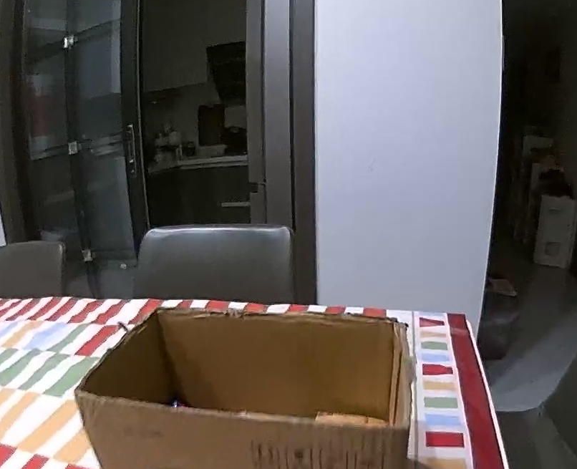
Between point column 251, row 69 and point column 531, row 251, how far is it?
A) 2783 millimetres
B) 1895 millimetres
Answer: A) 2783 millimetres
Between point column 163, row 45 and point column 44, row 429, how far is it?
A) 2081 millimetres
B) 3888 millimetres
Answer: B) 3888 millimetres
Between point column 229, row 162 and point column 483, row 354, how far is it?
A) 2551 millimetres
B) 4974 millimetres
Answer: A) 2551 millimetres
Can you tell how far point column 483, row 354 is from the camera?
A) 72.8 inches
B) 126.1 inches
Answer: A) 72.8 inches
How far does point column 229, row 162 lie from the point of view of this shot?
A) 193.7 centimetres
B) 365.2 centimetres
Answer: B) 365.2 centimetres
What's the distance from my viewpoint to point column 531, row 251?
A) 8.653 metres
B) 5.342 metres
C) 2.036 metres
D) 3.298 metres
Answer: D) 3.298 metres
